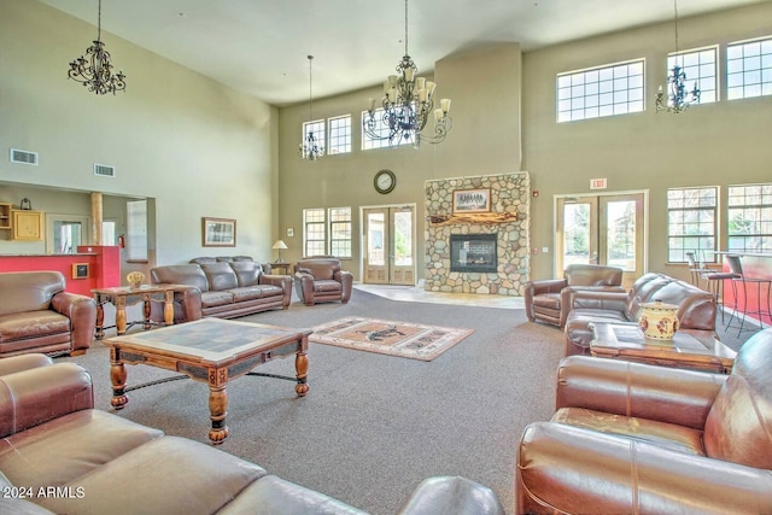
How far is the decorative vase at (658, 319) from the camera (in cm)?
219.1
